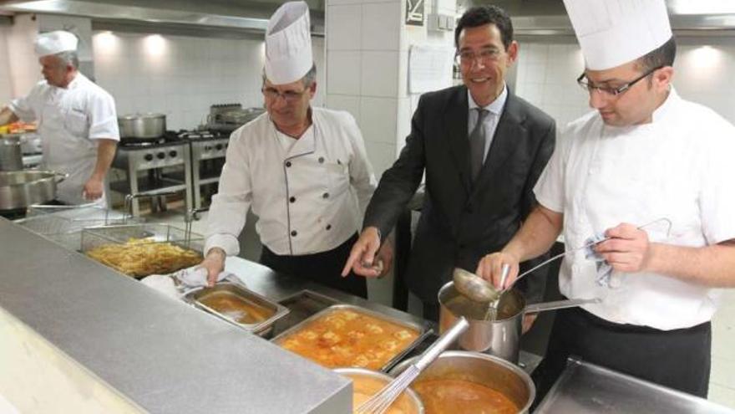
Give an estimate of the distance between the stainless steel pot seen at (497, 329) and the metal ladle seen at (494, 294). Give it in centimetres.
13.2 cm.
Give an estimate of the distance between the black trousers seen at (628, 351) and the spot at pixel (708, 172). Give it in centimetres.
42.8 cm.
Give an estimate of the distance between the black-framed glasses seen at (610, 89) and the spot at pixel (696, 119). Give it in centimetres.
19.6 cm.
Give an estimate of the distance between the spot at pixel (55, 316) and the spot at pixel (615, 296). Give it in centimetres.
113.0 cm.
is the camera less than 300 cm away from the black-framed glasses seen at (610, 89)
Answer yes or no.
Yes.
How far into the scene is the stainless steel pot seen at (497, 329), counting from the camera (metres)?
1.468 m.
